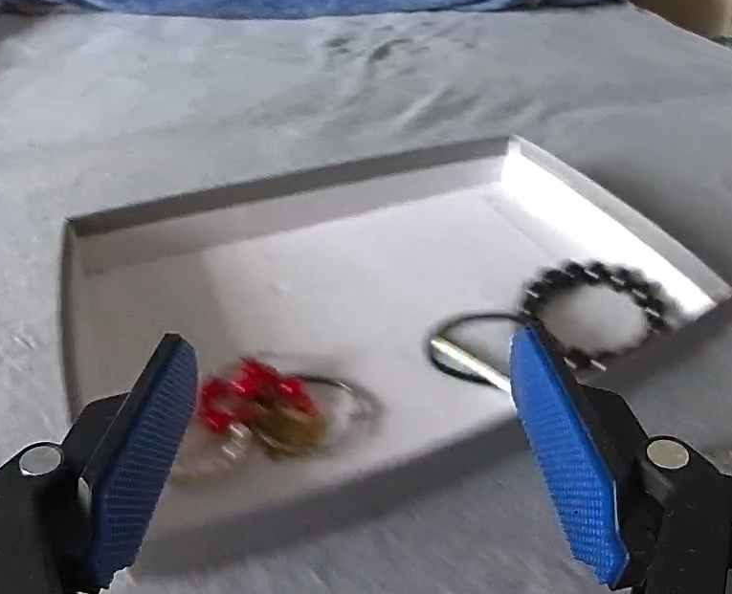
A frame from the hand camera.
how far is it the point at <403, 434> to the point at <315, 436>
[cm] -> 3.5 cm
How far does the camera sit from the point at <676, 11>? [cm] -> 145.3 cm
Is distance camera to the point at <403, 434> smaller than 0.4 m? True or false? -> true
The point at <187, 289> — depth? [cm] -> 30.0 cm
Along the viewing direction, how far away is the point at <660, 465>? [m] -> 0.075 m
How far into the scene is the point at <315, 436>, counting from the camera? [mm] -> 234 mm
